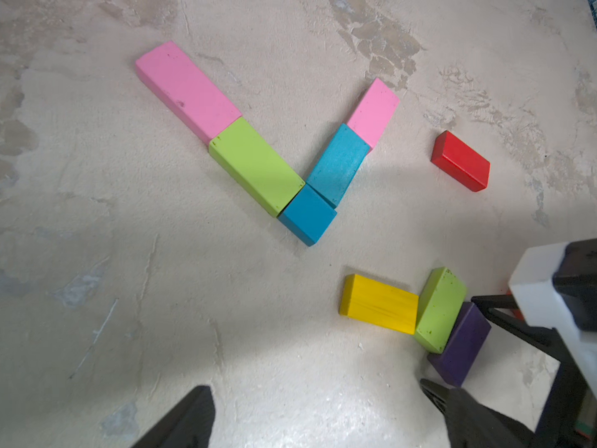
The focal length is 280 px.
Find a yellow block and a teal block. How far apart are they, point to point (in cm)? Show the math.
Yellow block: pixel (375, 303), depth ~ 20.3 cm
Teal block: pixel (333, 173), depth ~ 21.0 cm
Difference across the image ~ 9.5 cm
Depth difference = 21.0 - 20.3 = 0.7 cm
Distance = sqrt(difference across the image**2 + depth difference**2) = sqrt(9.5**2 + 0.7**2) = 9.5 cm
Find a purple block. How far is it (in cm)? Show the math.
Location: (453, 362)
Edge pixels: (440, 376), (481, 315)
Span in pixels = sqrt((481 - 440)**2 + (376 - 315)**2) = 73 px
Physical span ~ 6.1 cm
Depth = focal length * physical span / span in pixels = 280 * 6.1 / 73 = 23.4 cm
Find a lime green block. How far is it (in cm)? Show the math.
Location: (247, 157)
Edge pixels: (239, 183), (273, 149)
Span in pixels = sqrt((273 - 239)**2 + (183 - 149)**2) = 48 px
Physical span ~ 3.1 cm
Depth = focal length * physical span / span in pixels = 280 * 3.1 / 48 = 18.1 cm
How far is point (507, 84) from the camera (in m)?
0.350
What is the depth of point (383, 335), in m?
0.215
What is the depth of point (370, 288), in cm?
20.4
